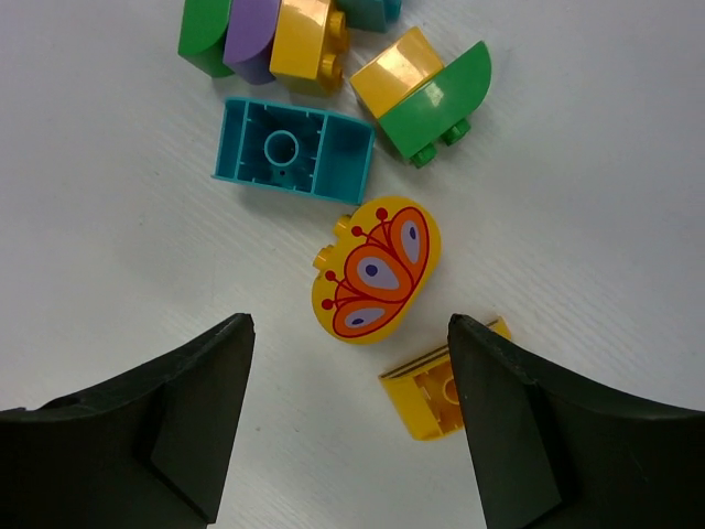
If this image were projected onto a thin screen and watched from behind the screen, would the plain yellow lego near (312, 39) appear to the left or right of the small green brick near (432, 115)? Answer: right
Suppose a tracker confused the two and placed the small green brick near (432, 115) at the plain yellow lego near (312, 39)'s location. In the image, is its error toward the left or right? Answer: left
